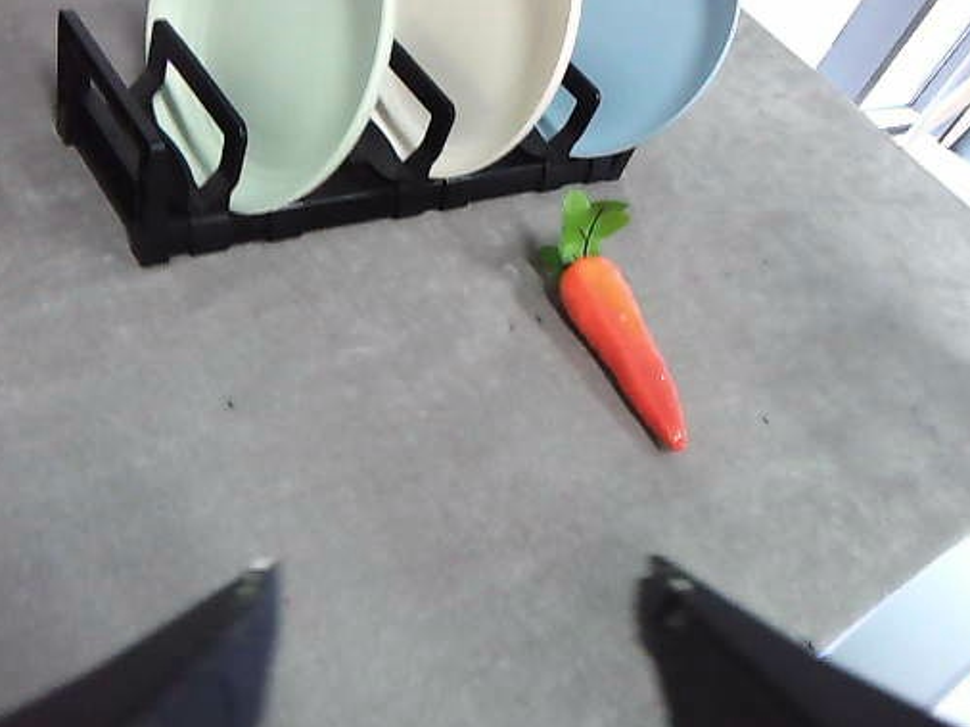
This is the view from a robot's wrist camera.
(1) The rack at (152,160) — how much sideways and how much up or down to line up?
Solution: 154 mm to the left / 37 mm up.
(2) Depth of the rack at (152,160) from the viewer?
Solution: Approx. 433 mm.
